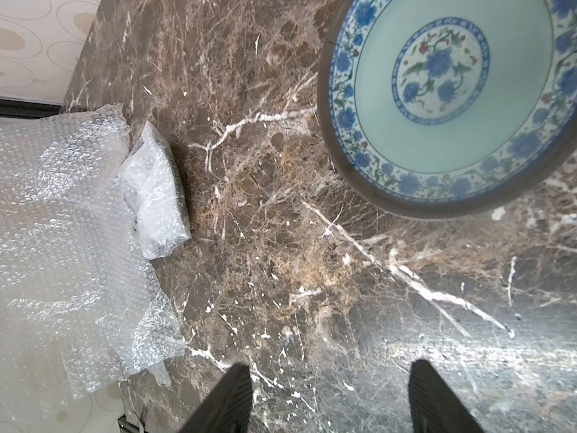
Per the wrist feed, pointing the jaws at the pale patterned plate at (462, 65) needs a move up.
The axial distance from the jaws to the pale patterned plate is 4 inches.
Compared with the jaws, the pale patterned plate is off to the right.
